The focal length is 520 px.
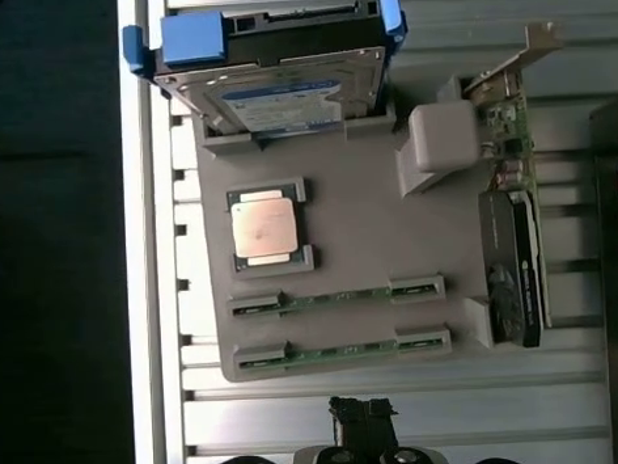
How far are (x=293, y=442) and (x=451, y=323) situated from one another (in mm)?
140

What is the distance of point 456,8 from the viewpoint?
36.5 centimetres

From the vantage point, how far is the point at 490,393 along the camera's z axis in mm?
358

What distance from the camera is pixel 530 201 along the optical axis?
28.4cm

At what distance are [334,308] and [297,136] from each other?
124 mm

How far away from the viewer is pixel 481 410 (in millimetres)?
358

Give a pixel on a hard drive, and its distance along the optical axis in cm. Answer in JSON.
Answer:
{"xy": [265, 85], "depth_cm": 24.5}

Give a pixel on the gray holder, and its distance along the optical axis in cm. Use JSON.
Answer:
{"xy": [351, 182], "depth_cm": 36.4}

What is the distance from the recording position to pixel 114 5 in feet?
4.232

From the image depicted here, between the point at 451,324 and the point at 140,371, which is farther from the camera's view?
the point at 140,371

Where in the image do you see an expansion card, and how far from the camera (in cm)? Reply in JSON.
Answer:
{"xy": [516, 241], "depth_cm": 28.3}

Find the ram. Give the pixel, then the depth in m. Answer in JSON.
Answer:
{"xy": [341, 350], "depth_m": 0.351}

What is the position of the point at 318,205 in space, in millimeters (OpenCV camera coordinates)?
(7, -19, 365)

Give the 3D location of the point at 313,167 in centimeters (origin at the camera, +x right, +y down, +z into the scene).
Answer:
(0.4, -4.6, 36.6)

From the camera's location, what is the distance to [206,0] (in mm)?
382

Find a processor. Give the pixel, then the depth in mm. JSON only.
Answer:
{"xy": [270, 227], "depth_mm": 353}

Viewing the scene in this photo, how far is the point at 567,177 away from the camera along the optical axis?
1.167 ft

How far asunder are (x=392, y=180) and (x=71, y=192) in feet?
3.692

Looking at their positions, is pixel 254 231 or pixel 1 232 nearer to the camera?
pixel 254 231

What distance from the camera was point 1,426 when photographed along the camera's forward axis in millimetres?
1290

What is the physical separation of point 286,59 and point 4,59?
137.9 cm

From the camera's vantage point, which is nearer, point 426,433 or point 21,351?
point 426,433
